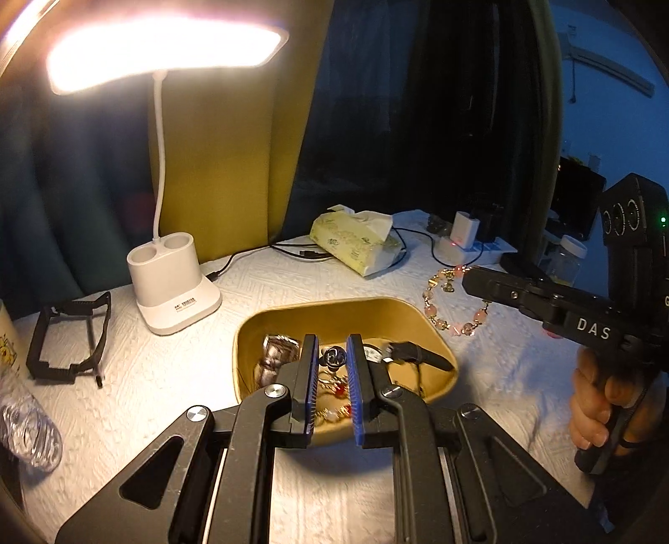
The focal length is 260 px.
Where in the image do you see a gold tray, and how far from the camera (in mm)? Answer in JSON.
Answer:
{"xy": [418, 322], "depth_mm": 226}

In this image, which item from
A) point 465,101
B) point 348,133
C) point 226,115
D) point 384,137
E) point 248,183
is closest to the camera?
point 226,115

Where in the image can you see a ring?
(333, 356)

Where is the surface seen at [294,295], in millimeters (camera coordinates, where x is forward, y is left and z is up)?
(324, 47, -28)

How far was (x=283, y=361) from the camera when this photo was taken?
0.511 feet

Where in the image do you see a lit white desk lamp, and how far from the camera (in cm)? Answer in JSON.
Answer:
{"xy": [172, 288], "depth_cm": 26.4}

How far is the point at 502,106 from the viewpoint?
669mm

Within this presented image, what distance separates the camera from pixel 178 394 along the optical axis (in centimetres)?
18.0

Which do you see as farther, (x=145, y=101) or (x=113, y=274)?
(x=113, y=274)

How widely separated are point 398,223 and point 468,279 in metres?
0.42

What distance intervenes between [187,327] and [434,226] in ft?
1.65

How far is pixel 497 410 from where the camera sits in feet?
0.61

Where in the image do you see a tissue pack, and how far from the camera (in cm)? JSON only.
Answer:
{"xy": [355, 242], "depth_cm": 35.2}

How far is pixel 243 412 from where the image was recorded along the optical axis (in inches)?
2.66

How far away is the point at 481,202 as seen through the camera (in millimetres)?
428

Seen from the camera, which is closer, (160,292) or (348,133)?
(160,292)

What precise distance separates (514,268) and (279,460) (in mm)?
487

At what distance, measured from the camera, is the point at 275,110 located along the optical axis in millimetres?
286

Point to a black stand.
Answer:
(66, 339)

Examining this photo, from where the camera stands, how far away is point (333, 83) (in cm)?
42.1

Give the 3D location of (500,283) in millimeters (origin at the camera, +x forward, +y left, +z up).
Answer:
(138, -107, -7)

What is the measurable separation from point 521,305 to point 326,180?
0.44 metres
